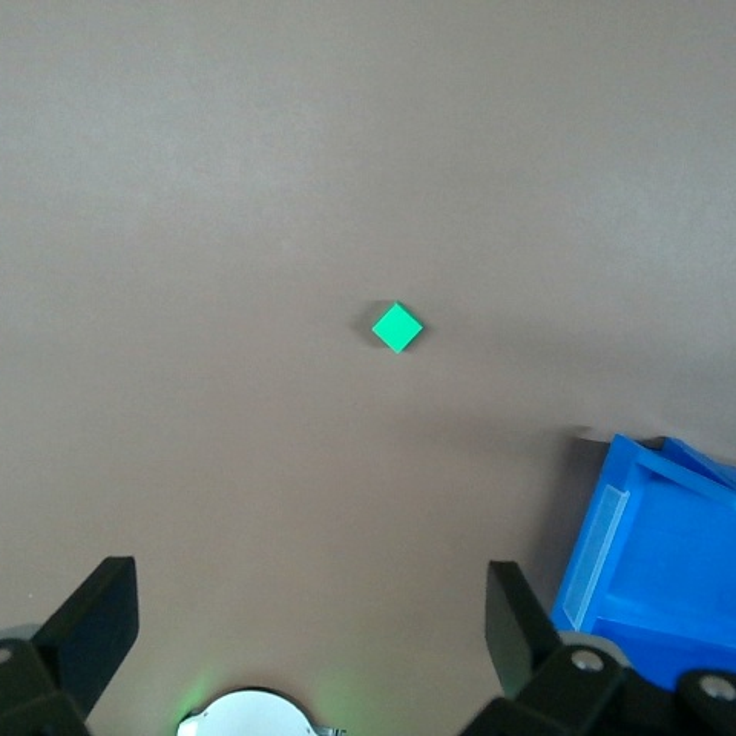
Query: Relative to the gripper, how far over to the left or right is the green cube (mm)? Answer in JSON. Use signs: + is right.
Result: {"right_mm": 56}
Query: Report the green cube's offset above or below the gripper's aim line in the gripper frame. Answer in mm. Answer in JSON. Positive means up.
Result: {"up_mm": 73}
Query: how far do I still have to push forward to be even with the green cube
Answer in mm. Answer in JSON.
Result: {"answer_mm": 414}
